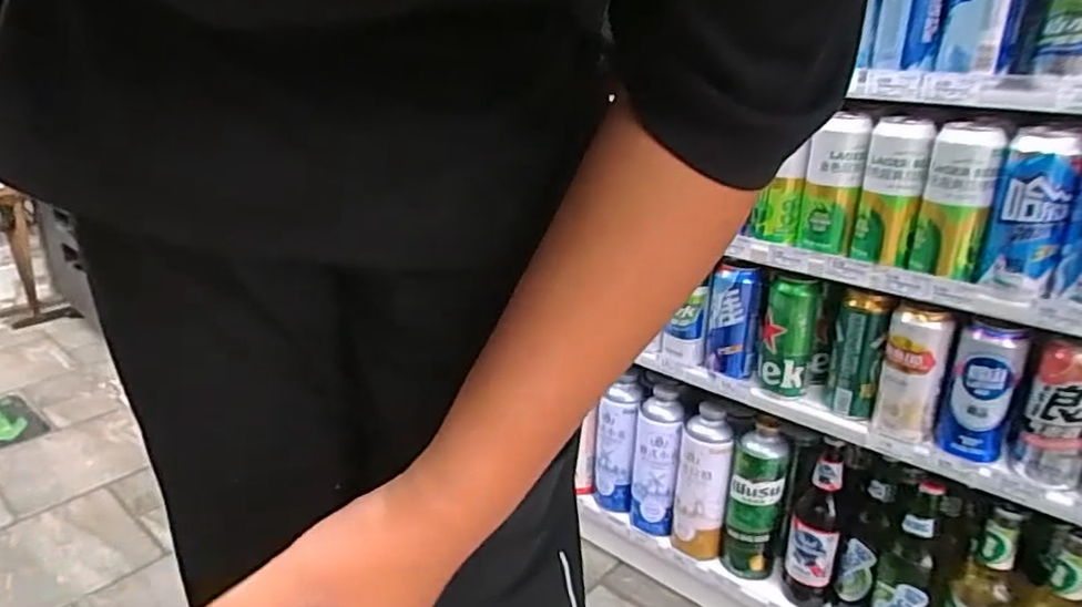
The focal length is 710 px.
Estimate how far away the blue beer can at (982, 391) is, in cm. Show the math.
Edges: (1001, 322), (962, 458)
Real size: about 15.3 cm
Size in the image = sqrt((1001 - 962)^2 + (458 - 322)^2) = 141 px
Distance = focal length * real size / size in the image = 710 * 15.3 / 141 = 77.0 cm
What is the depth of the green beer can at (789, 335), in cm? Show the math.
Edges: (797, 277), (778, 395)
Real size: about 15.7 cm
Size in the image = sqrt((797 - 778)^2 + (395 - 277)^2) = 120 px
Distance = focal length * real size / size in the image = 710 * 15.7 / 120 = 92.9 cm
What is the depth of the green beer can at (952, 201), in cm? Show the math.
Edges: (978, 121), (936, 275)
Real size: about 16.9 cm
Size in the image = sqrt((978 - 936)^2 + (275 - 121)^2) = 160 px
Distance = focal length * real size / size in the image = 710 * 16.9 / 160 = 75.0 cm
